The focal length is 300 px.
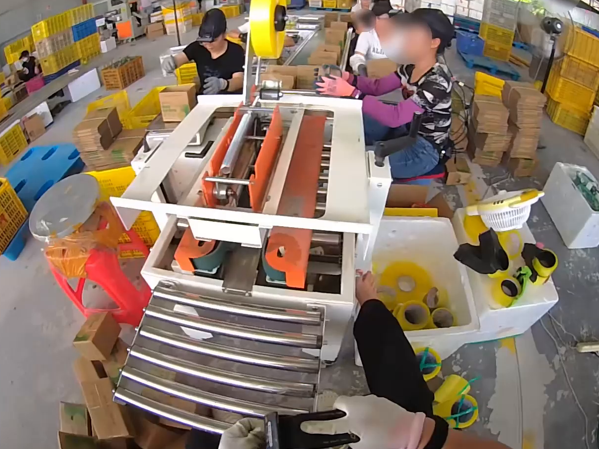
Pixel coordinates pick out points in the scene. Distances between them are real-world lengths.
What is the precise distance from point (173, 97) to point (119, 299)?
1.048 m

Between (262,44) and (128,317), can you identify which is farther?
(128,317)

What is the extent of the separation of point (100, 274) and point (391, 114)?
131.2cm

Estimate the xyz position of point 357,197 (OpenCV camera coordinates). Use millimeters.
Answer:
(115, -54, 592)

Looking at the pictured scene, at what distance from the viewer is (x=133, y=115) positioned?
1.813 metres

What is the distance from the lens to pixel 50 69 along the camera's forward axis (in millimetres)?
3467

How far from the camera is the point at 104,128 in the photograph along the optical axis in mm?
1489

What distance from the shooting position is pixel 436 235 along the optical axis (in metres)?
1.109

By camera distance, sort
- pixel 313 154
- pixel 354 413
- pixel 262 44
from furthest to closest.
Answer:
pixel 313 154 > pixel 262 44 > pixel 354 413

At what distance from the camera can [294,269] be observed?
0.635 metres

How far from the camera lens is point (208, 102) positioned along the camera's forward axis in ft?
2.913

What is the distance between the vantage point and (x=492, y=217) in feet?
3.138

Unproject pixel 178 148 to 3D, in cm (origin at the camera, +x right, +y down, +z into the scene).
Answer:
(-31.8, -19.3, 72.8)

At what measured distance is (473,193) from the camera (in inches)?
69.07

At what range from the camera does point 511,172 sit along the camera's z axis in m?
1.959

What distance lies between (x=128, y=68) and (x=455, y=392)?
485.6 centimetres

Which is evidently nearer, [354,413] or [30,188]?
[354,413]

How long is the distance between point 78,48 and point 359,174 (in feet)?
19.181

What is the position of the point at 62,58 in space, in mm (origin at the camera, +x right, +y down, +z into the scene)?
(-4295, -2795, 3487)

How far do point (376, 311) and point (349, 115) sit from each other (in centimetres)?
55.3

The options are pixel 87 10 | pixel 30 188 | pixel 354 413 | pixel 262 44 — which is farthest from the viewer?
pixel 87 10

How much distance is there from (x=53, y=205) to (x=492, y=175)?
2.640 metres

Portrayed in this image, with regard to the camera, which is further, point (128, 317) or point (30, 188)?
point (30, 188)
